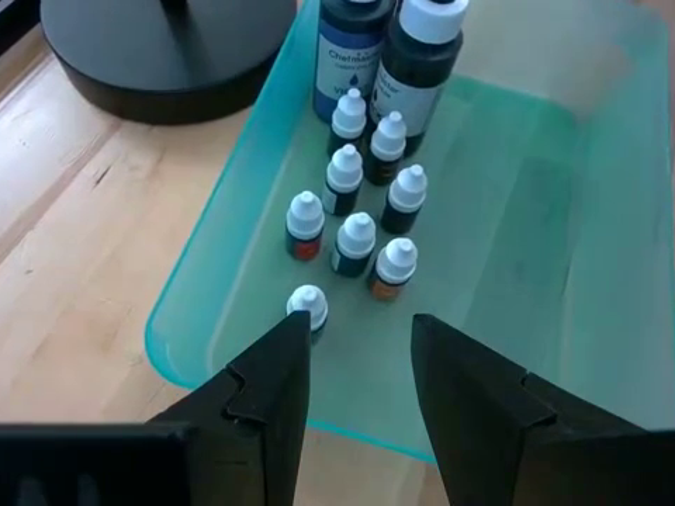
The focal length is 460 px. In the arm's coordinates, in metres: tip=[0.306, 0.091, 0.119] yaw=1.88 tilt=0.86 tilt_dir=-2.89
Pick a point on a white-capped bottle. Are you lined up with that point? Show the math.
White-capped bottle: at (355, 245)
Where the gripper would land if it went straight down: (334, 420)
Error right in the image ~ 0.007 m
Error up in the image ~ 0.072 m
Image right, in the arm's axes = (cos(yaw), sin(yaw)) = (cos(1.88), sin(1.88)) = (-0.304, 0.953)
Image up, in the arm's axes = (-sin(yaw), cos(yaw)) = (-0.953, -0.304)
Move = error right * image right + error up * image up = 0.007 * (-0.304, 0.953) + 0.072 * (-0.953, -0.304) = (-0.071, -0.015) m
Goal = tip + move = (0.306, 0.091) + (-0.071, -0.015) = (0.235, 0.076) m
Distance to move = sqrt((-0.071)**2 + (-0.015)**2) = 0.073 m
Lined up (within 0.02 m)? 0.073 >= 0.02, so no
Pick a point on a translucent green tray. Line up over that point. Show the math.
Translucent green tray: at (542, 234)
Where the gripper would land if it went straight down: (334, 420)
Error right in the image ~ 0.119 m
Error up in the image ~ 0.102 m
Image right, in the arm's axes = (cos(yaw), sin(yaw)) = (cos(1.88), sin(1.88)) = (-0.304, 0.953)
Image up, in the arm's axes = (-sin(yaw), cos(yaw)) = (-0.953, -0.304)
Move = error right * image right + error up * image up = 0.119 * (-0.304, 0.953) + 0.102 * (-0.953, -0.304) = (-0.133, 0.082) m
Goal = tip + move = (0.306, 0.091) + (-0.133, 0.082) = (0.173, 0.173) m
Distance to move = sqrt((-0.133)**2 + 0.082**2) = 0.156 m
Lined up to begin with (within 0.02 m)? 0.156 >= 0.02, so no
